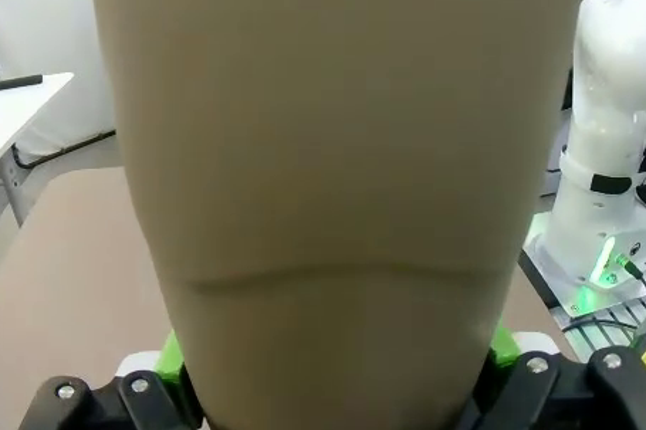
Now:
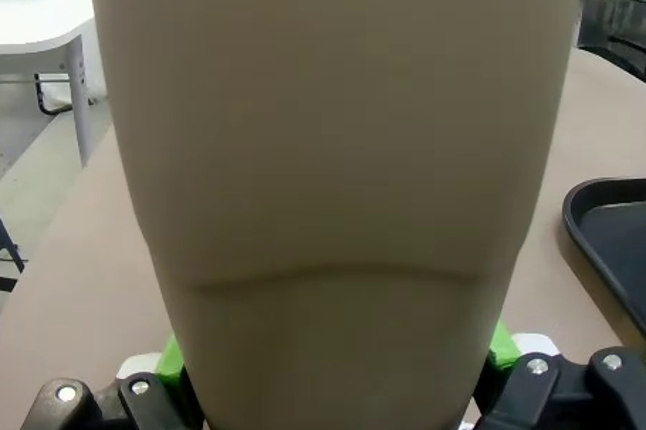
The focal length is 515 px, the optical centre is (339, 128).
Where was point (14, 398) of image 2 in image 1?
out of view
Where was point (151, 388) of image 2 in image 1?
on the gripper
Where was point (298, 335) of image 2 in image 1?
on the gripper
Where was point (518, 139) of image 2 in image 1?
on the gripper
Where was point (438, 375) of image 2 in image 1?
on the gripper
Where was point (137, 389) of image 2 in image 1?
on the gripper
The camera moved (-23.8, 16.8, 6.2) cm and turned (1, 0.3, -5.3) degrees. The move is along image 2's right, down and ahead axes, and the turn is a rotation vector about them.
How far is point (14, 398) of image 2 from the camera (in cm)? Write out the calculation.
In image 1: out of view, so can't triangulate
Depth ≈ 14.8 cm
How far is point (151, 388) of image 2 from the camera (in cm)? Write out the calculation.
In image 1: it moves with the camera, so can't triangulate
Depth ≈ 8.9 cm
